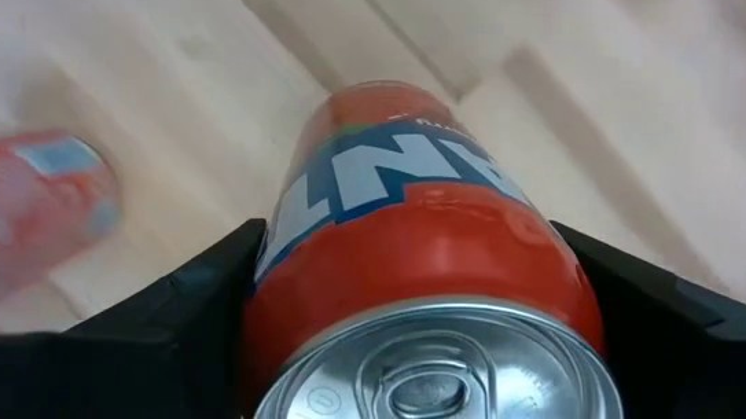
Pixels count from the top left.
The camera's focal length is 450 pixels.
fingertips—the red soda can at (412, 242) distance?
The fingertips are 0.053m from the red soda can at (412, 242).

